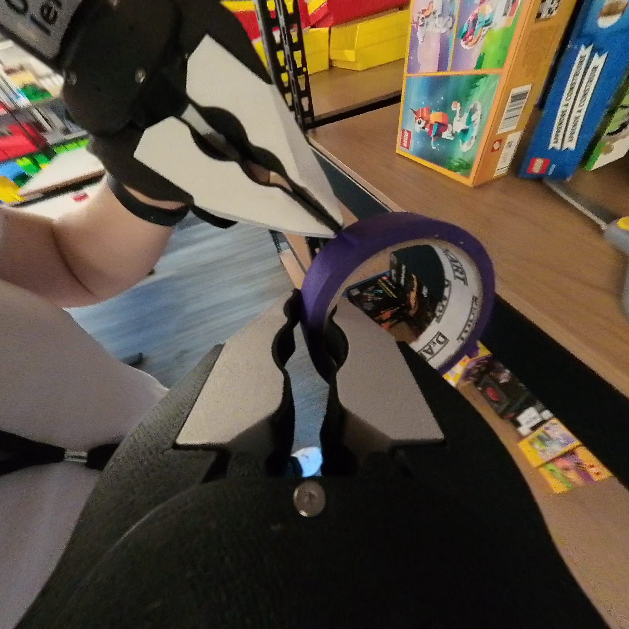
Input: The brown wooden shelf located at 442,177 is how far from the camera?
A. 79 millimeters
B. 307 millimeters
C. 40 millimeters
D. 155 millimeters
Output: B
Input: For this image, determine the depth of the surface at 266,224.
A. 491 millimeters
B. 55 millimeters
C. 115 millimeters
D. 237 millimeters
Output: C
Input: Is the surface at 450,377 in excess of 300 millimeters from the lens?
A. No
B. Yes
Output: B
